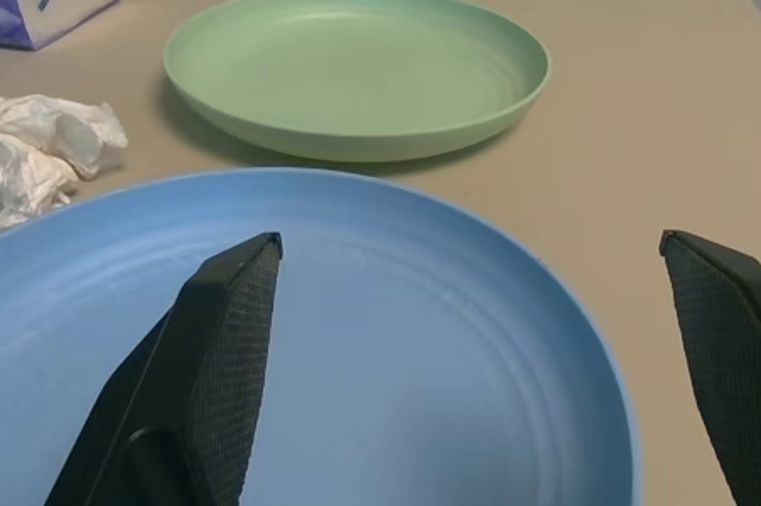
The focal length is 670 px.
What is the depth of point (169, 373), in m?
0.085
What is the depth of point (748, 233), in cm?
27.8
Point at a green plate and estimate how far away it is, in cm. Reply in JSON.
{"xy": [323, 73], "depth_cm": 36.2}
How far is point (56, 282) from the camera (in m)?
0.227
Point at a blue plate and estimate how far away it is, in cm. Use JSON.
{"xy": [444, 405], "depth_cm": 19.8}
